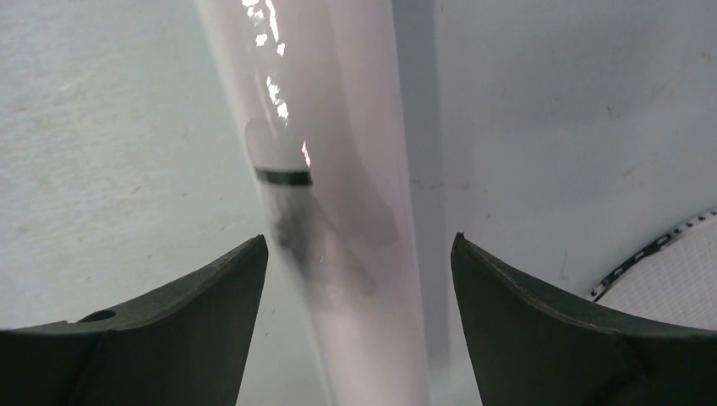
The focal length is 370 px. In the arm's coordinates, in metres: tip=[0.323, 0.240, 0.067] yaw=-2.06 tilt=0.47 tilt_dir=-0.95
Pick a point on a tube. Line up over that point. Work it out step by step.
Tube: at (338, 169)
Where the gripper would land: (337, 193)
Error right in the image ~ 0.002 m
Error up in the image ~ 0.013 m
Image right, in the arm's axes = (cos(yaw), sin(yaw)) = (cos(-2.06), sin(-2.06)) = (-0.470, -0.883)
Image up, in the arm's axes = (-sin(yaw), cos(yaw)) = (0.883, -0.470)
Move = error right * image right + error up * image up = 0.002 * (-0.470, -0.883) + 0.013 * (0.883, -0.470) = (0.011, -0.008) m
Target = tip + move = (0.323, 0.240) + (0.011, -0.008) = (0.334, 0.232) m
Distance to move = sqrt(0.011**2 + (-0.008)**2) = 0.014 m
Already lined up (within 0.02 m)? 0.014 < 0.02, so yes
